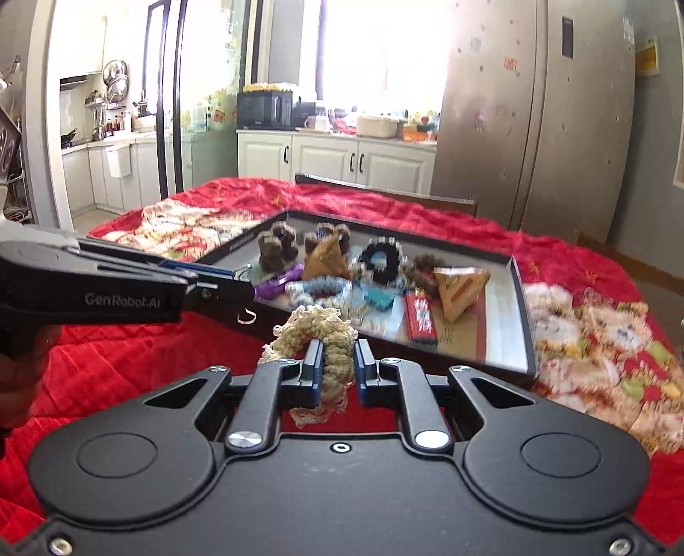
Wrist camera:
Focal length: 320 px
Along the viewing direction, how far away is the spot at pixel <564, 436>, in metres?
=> around 0.048 metres
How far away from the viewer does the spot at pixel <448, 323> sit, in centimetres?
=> around 29.1 centimetres
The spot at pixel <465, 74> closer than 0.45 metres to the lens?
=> nope
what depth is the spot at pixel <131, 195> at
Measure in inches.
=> around 97.2 inches
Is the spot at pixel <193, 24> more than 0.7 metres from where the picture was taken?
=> yep
